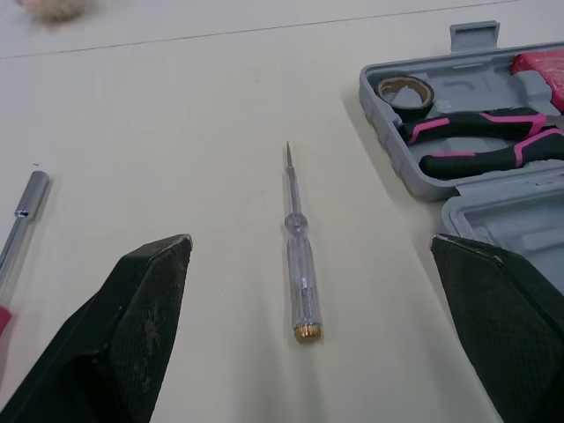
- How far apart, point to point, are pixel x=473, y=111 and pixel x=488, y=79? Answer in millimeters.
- About 52 mm apart.
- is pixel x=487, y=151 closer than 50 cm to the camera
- yes
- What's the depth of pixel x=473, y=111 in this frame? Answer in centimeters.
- Roughly 23.5 cm.
